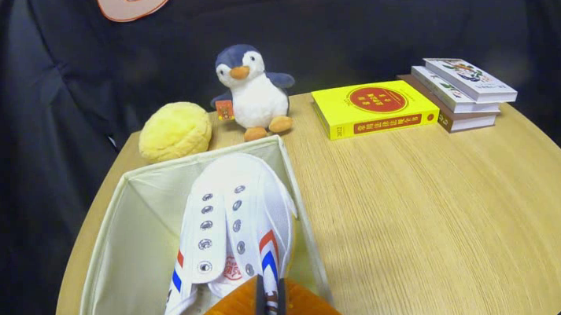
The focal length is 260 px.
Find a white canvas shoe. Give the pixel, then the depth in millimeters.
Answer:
(234,219), 164 millimeters

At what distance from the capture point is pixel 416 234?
1.012ft

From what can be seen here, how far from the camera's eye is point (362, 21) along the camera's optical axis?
635 mm

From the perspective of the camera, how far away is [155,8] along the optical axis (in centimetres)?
57.3

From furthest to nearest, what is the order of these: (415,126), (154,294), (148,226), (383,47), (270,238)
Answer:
(383,47), (415,126), (148,226), (154,294), (270,238)

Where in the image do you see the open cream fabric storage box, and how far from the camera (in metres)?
[128,258], 0.222 metres

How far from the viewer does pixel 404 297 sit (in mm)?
238

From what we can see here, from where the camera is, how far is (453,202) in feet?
1.106

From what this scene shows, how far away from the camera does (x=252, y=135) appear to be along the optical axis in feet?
1.775

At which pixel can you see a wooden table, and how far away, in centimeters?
(451,219), 31.3 centimeters

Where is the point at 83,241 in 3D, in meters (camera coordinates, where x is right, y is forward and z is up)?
(-0.395, 0.380, -0.187)

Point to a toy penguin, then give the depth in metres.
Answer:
(252, 92), 0.513 metres

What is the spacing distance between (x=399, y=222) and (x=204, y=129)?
411 millimetres

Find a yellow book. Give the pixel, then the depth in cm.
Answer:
(374,108), 51.9 cm

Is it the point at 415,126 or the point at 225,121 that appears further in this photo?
the point at 225,121

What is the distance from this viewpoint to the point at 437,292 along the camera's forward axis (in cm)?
23.0

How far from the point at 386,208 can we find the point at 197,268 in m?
0.302

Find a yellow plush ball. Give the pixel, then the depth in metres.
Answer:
(175, 131), 0.482 metres

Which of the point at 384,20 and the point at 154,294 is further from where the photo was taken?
the point at 384,20

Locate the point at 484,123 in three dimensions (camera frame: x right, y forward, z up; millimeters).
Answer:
(479, 462, 102)

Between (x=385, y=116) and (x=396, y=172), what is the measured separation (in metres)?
0.144

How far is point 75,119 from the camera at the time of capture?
732 millimetres

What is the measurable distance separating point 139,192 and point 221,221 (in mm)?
184
